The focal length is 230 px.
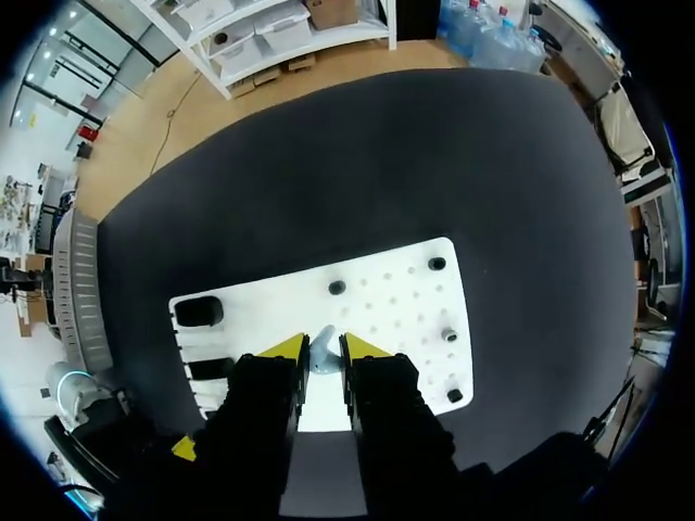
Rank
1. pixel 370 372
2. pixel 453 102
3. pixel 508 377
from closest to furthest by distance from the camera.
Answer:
pixel 370 372 → pixel 508 377 → pixel 453 102

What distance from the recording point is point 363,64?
102.9 cm

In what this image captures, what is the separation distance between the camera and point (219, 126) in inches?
46.17

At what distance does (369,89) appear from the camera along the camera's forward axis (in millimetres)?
198

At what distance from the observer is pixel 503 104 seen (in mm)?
167

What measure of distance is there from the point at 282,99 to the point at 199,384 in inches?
54.87

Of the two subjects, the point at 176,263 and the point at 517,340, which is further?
the point at 176,263

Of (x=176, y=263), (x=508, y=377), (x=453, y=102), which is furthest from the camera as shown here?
(x=176, y=263)

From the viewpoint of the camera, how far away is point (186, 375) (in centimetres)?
20.9

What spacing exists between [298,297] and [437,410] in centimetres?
16.3

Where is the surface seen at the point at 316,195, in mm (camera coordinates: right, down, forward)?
(-15, -50, 196)

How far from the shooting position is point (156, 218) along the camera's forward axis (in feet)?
0.776

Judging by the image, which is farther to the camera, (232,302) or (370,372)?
(232,302)

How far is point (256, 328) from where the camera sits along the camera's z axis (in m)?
0.191

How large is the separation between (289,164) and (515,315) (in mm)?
254

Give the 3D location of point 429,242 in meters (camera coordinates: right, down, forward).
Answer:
(0.075, -0.008, 0.169)

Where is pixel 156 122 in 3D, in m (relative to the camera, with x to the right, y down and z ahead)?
(-1.594, -1.186, 1.353)

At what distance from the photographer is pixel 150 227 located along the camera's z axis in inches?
9.38

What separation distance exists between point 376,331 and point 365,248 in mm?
68

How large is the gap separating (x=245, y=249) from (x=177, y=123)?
186.5 cm

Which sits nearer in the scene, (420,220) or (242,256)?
(420,220)

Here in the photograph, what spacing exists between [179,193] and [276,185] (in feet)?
0.455

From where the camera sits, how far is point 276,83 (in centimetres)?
112.8
